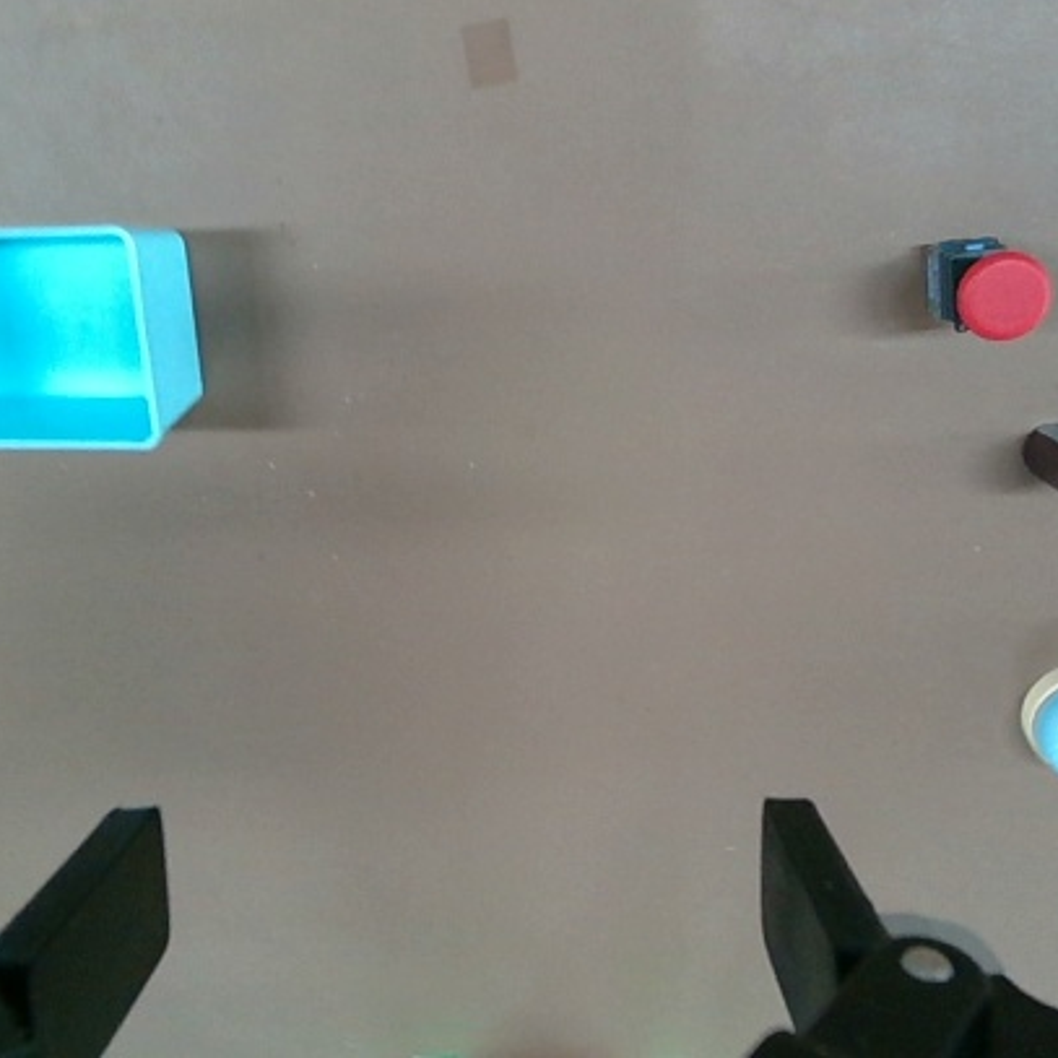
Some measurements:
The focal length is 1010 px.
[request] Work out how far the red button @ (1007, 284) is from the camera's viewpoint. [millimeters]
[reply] 430 mm
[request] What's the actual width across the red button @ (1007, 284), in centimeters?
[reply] 3.9 cm
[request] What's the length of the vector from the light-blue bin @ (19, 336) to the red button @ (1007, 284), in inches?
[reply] 20.2 in
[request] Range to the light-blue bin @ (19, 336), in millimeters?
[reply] 566 mm
